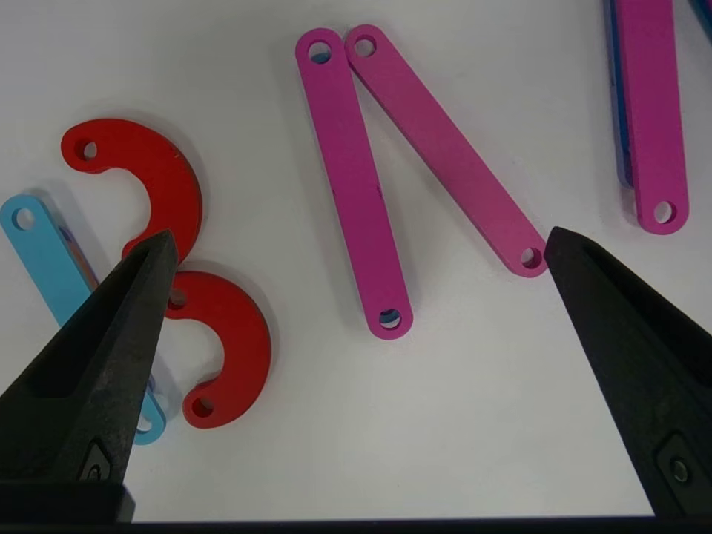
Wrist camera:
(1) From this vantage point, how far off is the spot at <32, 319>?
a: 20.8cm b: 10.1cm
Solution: a
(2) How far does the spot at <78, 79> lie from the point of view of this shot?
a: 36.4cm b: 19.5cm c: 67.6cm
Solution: b
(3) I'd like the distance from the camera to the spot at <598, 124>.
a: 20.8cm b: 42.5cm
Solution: a
